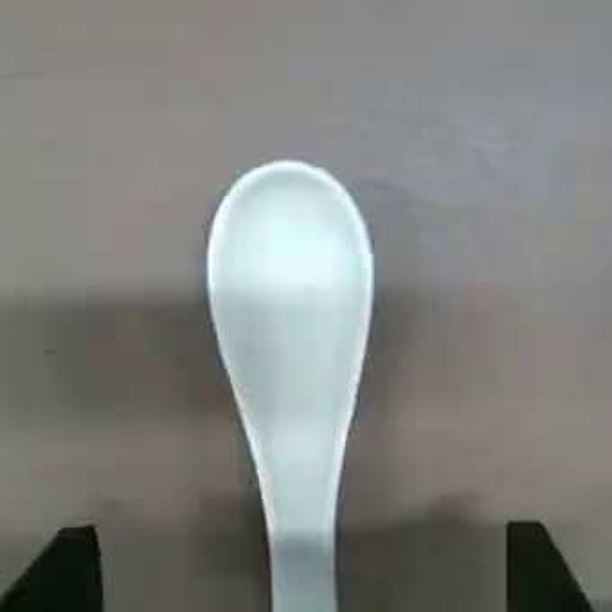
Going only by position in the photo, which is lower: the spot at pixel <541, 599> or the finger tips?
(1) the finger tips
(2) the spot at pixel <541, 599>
2

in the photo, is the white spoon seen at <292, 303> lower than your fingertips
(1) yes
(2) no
2

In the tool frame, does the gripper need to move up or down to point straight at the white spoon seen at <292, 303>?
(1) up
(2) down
1

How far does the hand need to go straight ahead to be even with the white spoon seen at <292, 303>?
0.6 cm

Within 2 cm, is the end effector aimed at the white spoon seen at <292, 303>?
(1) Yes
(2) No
2

